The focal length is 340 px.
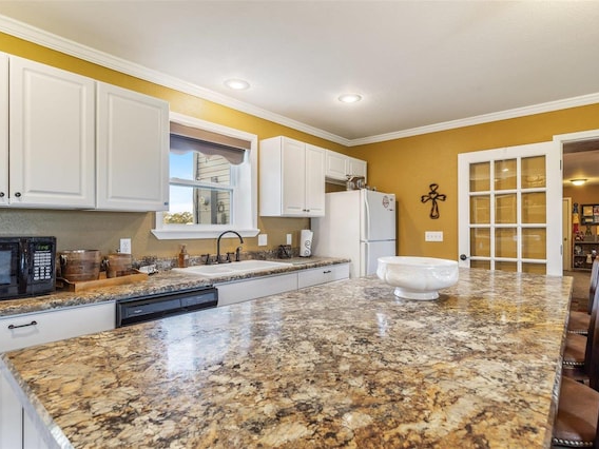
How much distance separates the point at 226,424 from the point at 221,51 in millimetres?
2364

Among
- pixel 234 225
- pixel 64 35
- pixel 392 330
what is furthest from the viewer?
pixel 234 225

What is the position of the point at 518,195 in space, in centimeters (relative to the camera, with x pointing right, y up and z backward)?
(223, 30, -339)

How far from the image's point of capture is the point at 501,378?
68 cm

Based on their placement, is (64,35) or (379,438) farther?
(64,35)

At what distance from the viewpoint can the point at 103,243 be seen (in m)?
2.44

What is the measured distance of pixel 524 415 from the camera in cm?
54

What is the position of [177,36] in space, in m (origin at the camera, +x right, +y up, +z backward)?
(-0.76, 1.18, -2.17)

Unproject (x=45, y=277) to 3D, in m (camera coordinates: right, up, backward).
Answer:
(-1.31, -0.27, -1.83)

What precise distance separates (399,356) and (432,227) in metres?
3.46

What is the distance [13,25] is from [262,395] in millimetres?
2605

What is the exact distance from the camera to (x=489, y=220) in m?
3.58

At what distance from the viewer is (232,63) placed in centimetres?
251

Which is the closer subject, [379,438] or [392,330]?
[379,438]

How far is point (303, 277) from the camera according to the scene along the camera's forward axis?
3.06m

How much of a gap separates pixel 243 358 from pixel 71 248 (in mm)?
2012

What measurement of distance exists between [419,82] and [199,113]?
187 centimetres

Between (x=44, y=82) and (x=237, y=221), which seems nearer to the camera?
(x=44, y=82)

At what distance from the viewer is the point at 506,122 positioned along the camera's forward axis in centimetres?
345

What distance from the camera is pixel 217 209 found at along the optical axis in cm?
333

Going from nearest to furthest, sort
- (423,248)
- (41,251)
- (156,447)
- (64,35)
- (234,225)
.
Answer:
(156,447)
(41,251)
(64,35)
(234,225)
(423,248)

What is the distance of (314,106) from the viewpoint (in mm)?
3369

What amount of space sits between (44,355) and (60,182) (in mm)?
1501
